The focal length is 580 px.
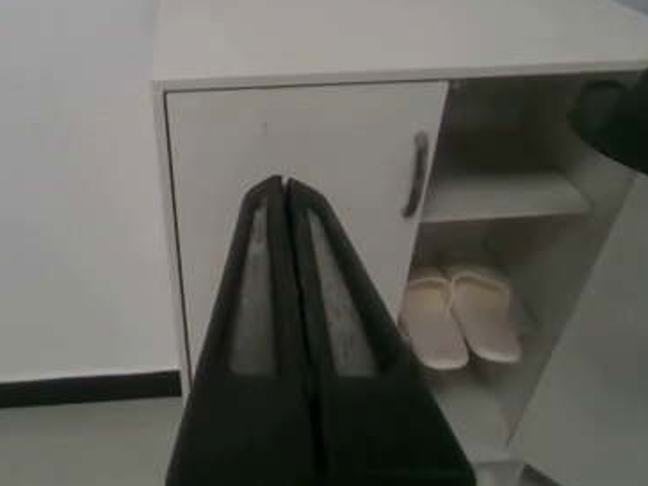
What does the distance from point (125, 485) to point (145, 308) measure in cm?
26.9

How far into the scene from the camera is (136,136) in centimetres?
68.3

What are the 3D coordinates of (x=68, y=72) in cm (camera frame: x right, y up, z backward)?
(-28.5, 19.2, -62.0)

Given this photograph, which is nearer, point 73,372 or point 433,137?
point 433,137

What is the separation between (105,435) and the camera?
92.2 cm

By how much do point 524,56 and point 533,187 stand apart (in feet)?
0.800

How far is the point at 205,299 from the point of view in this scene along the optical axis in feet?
1.694

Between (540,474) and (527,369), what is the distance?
0.286 meters

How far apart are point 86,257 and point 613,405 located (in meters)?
0.663

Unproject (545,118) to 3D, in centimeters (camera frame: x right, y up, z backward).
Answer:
(25.4, 14.7, -72.7)

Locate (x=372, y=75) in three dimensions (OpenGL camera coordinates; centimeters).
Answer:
(3.4, 12.1, -42.8)

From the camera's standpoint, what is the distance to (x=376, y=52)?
0.456 meters

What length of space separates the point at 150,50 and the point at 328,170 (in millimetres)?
291

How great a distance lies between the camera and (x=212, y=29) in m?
0.482

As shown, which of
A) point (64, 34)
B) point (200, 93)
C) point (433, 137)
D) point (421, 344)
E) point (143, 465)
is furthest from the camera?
point (143, 465)

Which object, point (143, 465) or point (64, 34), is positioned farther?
point (143, 465)

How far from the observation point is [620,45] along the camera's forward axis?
497 millimetres

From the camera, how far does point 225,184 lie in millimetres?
449

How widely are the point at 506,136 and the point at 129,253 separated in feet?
1.703

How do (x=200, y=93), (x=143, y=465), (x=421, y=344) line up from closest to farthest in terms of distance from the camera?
(x=200, y=93)
(x=421, y=344)
(x=143, y=465)

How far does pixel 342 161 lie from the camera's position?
0.467m

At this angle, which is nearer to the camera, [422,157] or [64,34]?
[422,157]

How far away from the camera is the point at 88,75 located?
0.626m
